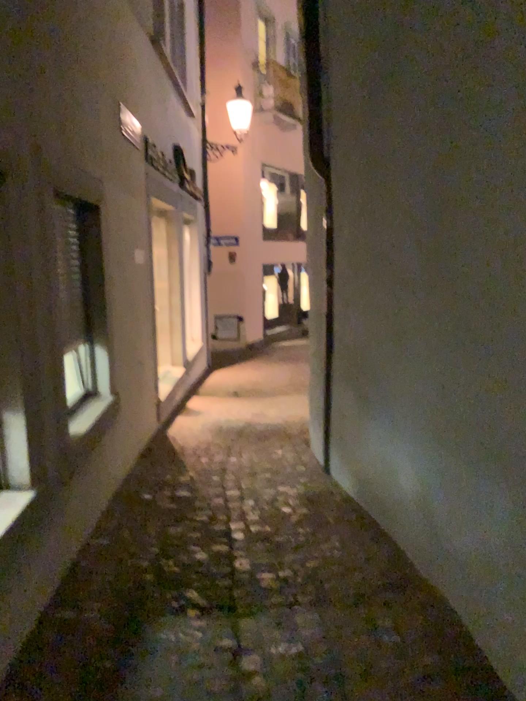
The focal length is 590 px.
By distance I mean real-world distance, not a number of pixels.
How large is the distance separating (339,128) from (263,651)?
2689 mm

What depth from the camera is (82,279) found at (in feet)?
10.6

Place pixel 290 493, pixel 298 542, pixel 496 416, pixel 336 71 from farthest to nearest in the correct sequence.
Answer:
pixel 290 493 → pixel 336 71 → pixel 298 542 → pixel 496 416

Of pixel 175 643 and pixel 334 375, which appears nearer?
pixel 175 643

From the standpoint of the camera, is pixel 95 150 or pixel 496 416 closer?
pixel 496 416

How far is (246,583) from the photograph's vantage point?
268cm

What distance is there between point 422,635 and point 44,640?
141 cm

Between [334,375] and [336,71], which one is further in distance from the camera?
[334,375]

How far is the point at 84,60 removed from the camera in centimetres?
308

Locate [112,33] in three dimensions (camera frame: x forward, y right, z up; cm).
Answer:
(381, -97, 202)

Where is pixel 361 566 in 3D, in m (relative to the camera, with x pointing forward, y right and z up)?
(2.78, 0.47, -1.06)

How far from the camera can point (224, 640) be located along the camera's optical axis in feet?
7.29

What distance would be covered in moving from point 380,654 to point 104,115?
10.3 ft

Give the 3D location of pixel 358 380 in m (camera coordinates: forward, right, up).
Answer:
(3.49, 0.58, -0.23)

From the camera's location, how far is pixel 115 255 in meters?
3.73

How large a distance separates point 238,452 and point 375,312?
225cm

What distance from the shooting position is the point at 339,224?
3594mm

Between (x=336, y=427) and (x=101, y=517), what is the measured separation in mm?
1641

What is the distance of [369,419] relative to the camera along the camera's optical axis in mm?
3326

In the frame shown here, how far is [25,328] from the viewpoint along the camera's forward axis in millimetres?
2135

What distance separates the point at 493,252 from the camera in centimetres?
193

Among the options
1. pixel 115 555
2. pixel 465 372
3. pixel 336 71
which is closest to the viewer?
pixel 465 372

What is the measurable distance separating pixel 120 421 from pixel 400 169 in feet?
7.46
